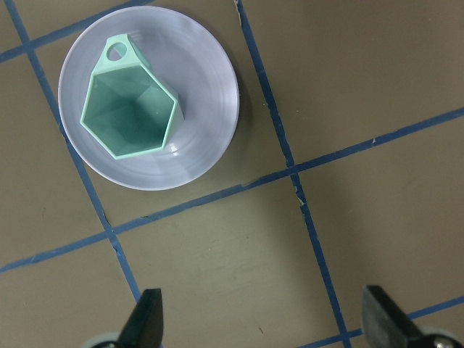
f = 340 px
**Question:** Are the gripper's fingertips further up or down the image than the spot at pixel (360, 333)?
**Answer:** The gripper's fingertips are further up in the image.

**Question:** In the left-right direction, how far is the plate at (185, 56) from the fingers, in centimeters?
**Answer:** Best guess: 6.9cm left.

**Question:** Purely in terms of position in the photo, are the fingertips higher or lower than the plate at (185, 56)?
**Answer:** The fingertips are lower in the photo.

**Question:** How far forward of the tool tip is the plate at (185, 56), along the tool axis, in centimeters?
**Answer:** The plate at (185, 56) is 24.1cm ahead.

